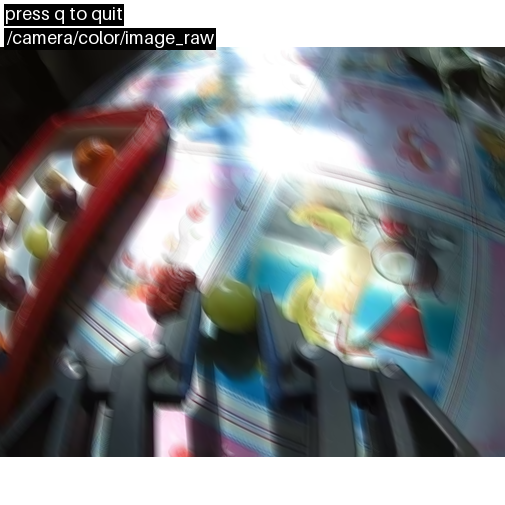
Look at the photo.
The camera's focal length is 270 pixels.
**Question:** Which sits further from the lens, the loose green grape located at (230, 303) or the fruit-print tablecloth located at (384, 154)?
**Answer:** The fruit-print tablecloth.

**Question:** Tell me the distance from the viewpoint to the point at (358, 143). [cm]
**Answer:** Approximately 17.0 cm.

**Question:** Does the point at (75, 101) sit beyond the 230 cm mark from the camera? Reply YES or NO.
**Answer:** NO.

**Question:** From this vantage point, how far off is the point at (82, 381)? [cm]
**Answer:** Approximately 6.0 cm.

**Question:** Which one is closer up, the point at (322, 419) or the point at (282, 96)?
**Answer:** The point at (322, 419).

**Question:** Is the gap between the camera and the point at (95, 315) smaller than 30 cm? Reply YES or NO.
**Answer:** YES.

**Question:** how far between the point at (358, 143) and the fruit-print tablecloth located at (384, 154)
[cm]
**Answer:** Approximately 2.1 cm.

